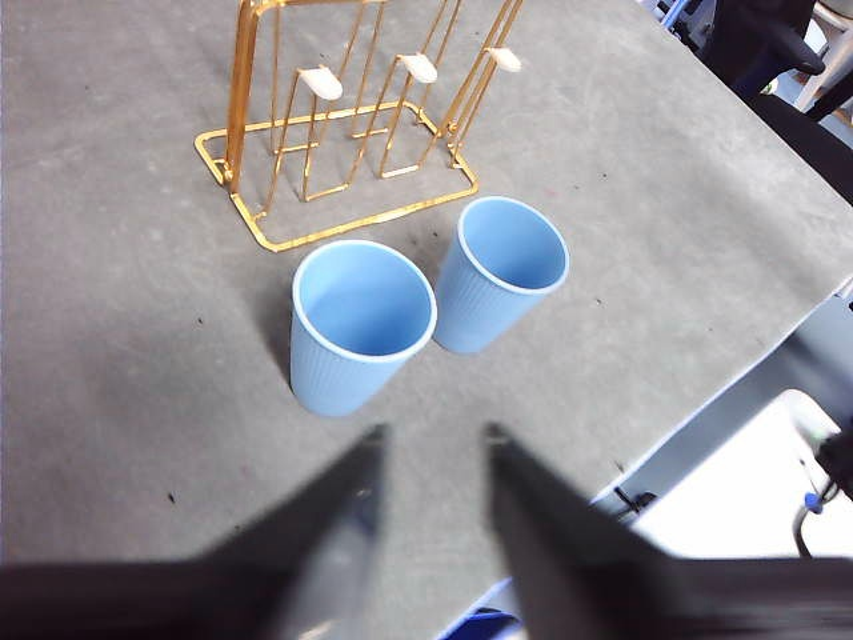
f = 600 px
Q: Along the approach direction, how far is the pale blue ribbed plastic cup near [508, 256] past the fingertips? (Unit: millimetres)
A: 331 mm.
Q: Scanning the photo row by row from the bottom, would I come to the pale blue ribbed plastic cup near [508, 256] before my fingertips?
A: No.
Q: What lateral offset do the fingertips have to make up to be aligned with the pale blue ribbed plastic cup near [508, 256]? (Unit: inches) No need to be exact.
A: Right by 2 in.
